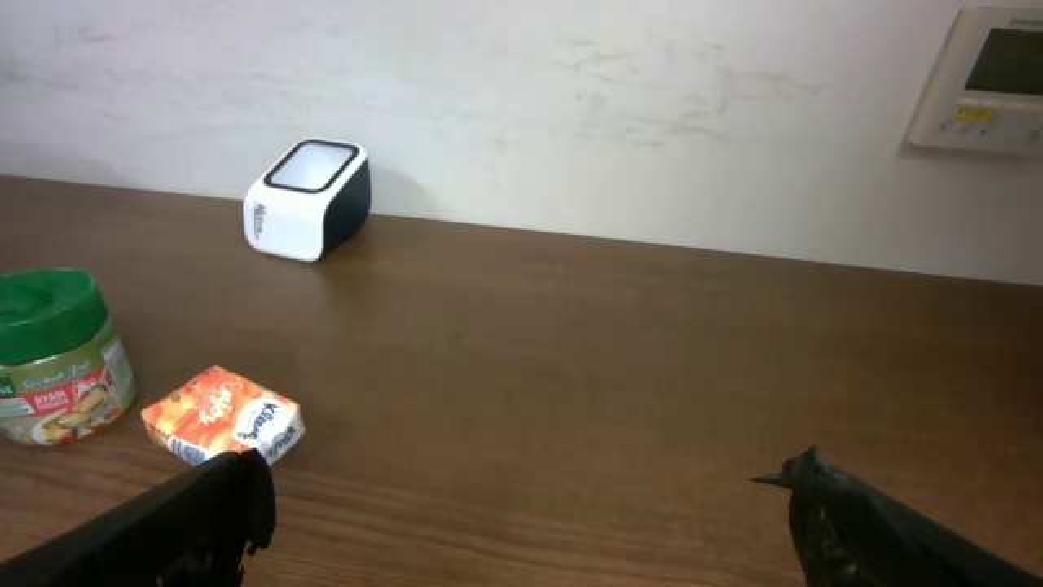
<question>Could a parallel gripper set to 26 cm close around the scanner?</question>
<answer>Yep</answer>
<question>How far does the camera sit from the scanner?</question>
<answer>50.2 cm</answer>
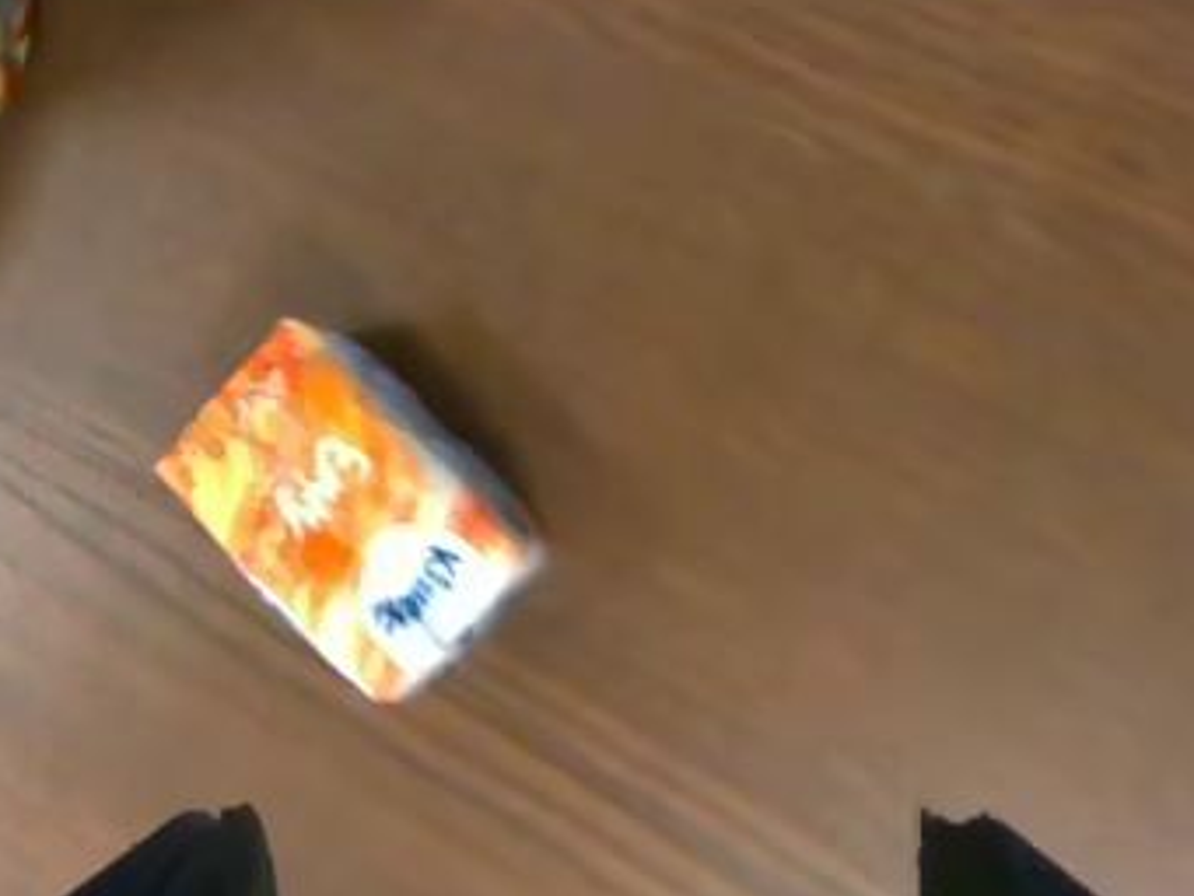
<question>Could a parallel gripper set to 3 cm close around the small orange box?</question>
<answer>Nope</answer>
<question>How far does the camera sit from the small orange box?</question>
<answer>24.2 cm</answer>
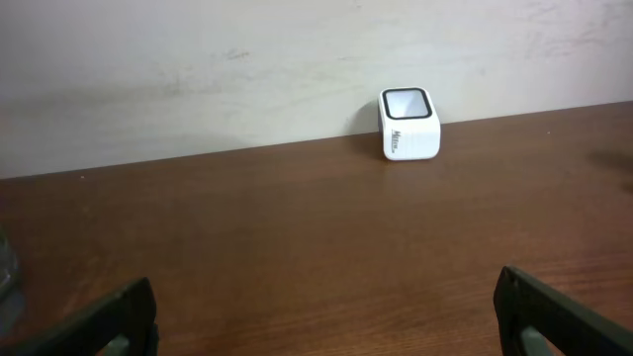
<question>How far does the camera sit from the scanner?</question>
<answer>50.3 cm</answer>
